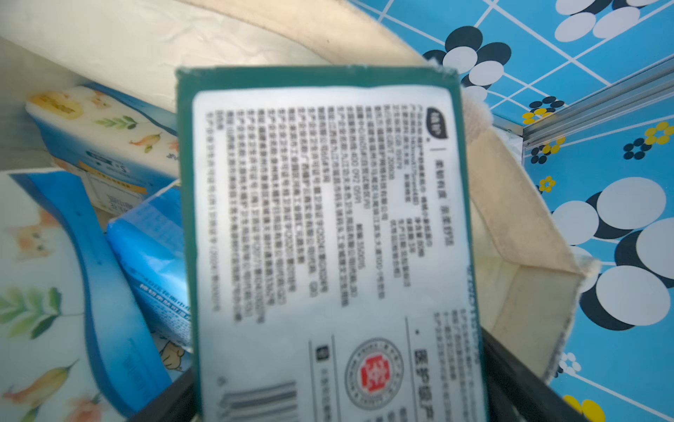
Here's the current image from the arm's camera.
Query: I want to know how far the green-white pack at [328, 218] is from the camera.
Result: 6.3 cm
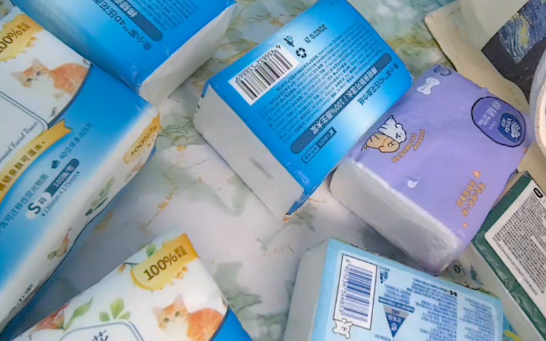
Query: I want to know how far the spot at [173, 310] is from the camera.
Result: 22.4 cm
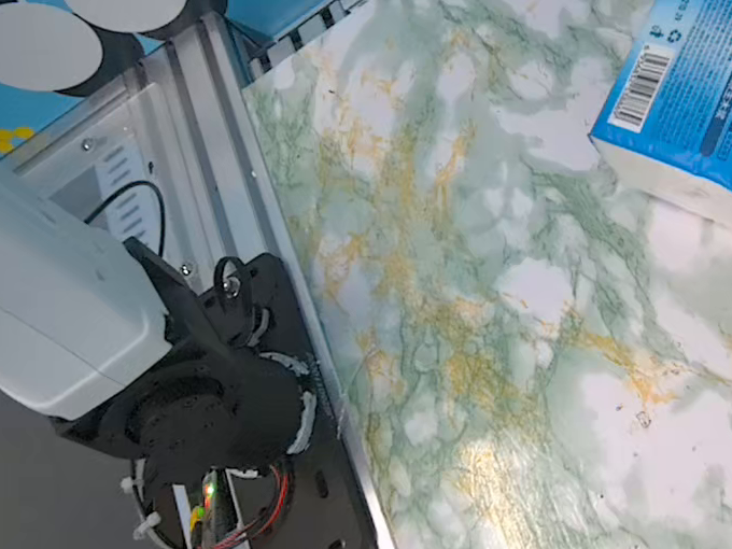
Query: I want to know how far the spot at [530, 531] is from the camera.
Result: 38.4 cm
